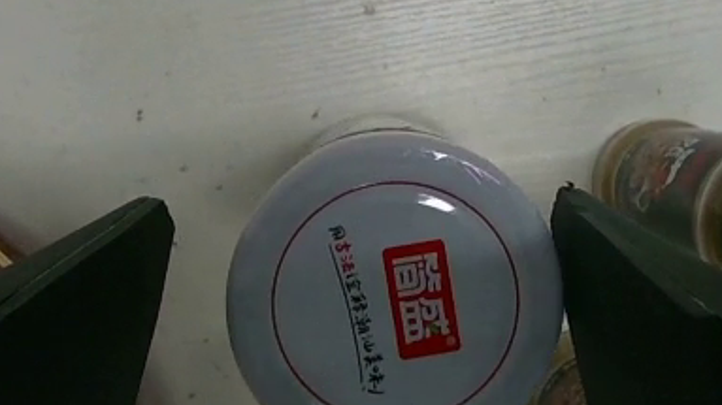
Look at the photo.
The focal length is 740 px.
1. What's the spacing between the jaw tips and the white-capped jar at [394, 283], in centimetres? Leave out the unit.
2.1
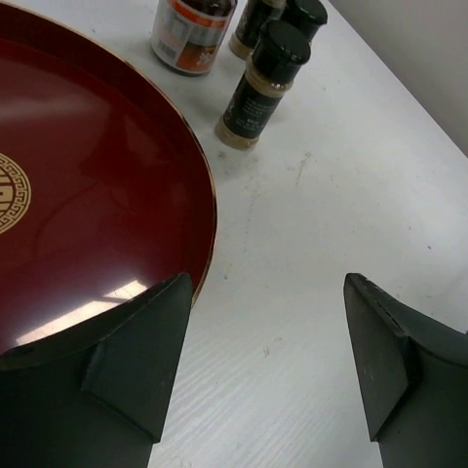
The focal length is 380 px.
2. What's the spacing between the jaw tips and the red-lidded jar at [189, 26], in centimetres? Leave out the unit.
26.8
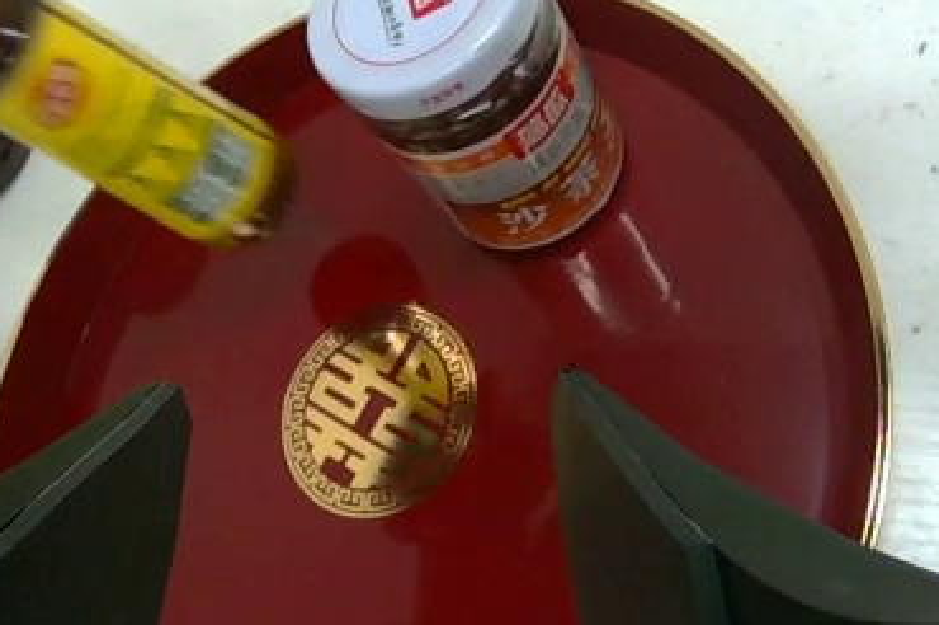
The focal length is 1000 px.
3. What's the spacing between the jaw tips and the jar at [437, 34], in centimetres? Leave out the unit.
12.2
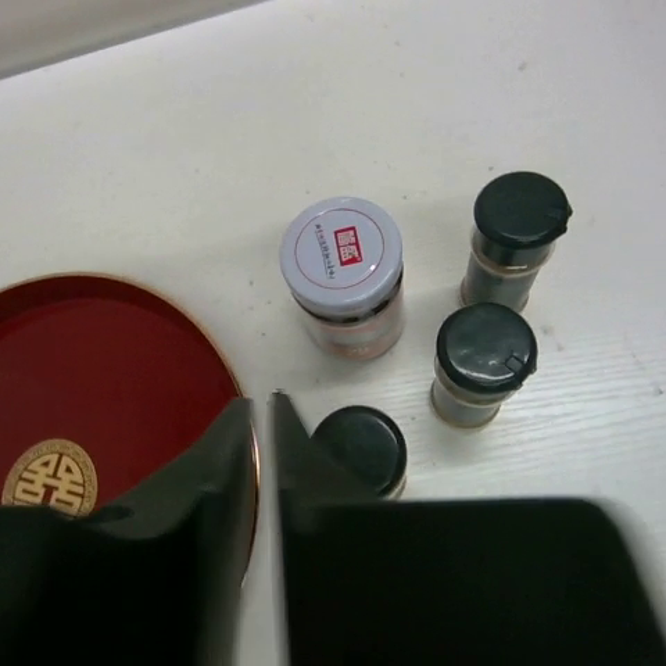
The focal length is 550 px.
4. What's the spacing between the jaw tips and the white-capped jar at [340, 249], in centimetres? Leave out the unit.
14.2
